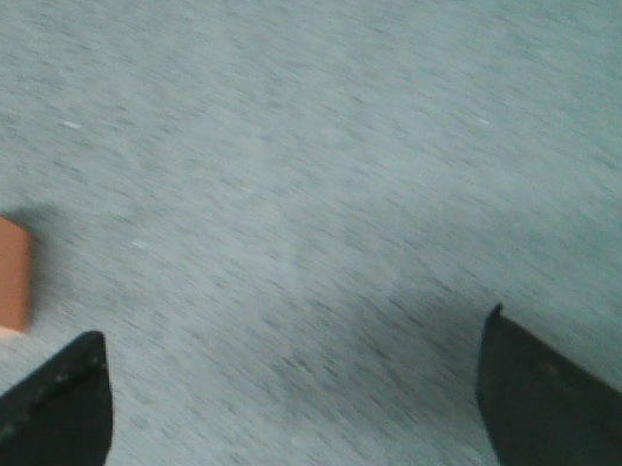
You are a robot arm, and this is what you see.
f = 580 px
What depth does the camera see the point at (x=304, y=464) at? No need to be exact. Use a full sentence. From where the picture was taken, the point at (x=304, y=464) is about 28 cm away.
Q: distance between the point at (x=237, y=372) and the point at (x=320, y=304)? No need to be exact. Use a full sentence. Going straight from the point at (x=237, y=372) to the point at (x=320, y=304) covers 5 cm.
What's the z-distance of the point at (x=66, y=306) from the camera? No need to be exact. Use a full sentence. From where the picture was taken, the point at (x=66, y=306) is about 31 cm away.
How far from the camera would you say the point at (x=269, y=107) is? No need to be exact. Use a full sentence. The depth at the point at (x=269, y=107) is 35 cm.
